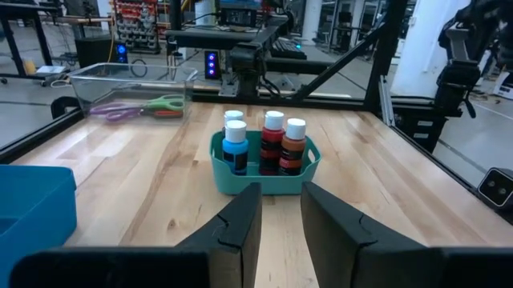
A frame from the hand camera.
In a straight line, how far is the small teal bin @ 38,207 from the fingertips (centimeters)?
About 23.9cm from the small teal bin @ 38,207.
